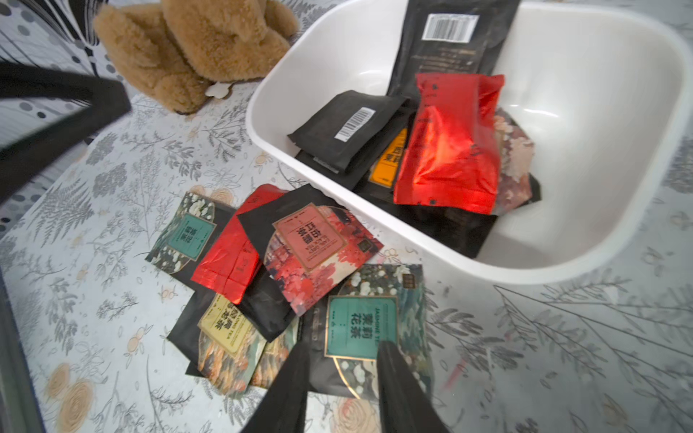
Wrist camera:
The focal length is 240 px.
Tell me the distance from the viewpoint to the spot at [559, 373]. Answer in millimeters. roughly 130 mm
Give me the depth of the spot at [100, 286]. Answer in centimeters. roughly 27 cm
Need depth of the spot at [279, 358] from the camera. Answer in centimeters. roughly 17 cm
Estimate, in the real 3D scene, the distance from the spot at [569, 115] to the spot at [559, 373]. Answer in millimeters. roughly 157 mm
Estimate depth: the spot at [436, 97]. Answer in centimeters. roughly 14 cm
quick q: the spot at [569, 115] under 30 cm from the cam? yes
